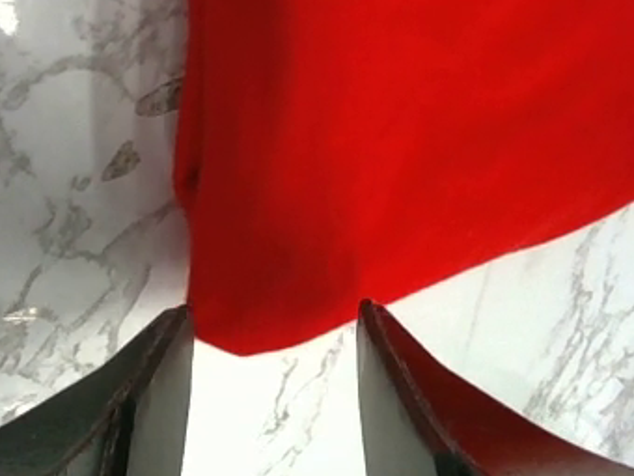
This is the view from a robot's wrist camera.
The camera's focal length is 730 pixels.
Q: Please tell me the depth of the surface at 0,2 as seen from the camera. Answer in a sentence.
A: Judging by eye, the surface at 0,2 is 0.113 m from the camera.
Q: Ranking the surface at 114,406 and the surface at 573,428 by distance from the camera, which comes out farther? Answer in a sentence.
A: When the surface at 114,406 and the surface at 573,428 are compared by camera distance, the farther is the surface at 573,428.
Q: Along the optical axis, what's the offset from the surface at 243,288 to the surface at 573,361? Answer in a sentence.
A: Compared with the surface at 243,288, the surface at 573,361 is farther from the lens by 0.163 m.
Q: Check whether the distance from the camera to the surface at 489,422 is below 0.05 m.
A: Nope.
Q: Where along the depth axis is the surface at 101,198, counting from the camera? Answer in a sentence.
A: Relative to the camera, the surface at 101,198 sits at a depth of 0.140 m.
